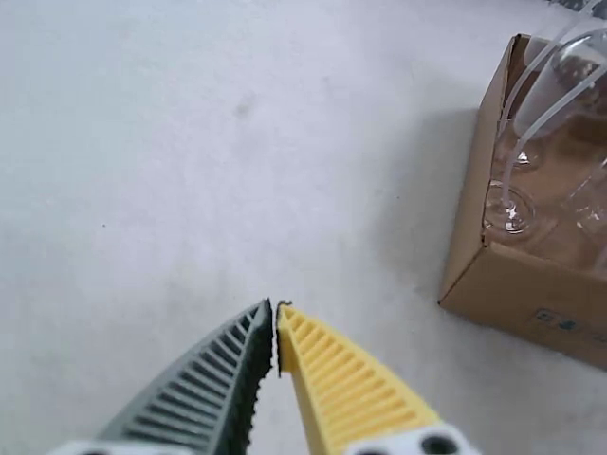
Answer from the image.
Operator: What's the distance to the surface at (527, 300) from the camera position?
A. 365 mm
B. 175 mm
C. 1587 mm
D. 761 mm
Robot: B.
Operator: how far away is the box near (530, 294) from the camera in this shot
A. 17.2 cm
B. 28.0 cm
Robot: A.
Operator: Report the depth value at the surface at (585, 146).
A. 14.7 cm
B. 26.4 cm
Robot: B.
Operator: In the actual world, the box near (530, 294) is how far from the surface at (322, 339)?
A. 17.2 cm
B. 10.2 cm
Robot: B.
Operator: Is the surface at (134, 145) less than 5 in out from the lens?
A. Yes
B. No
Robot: B.
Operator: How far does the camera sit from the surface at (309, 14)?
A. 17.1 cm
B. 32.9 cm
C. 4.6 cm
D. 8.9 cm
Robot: B.
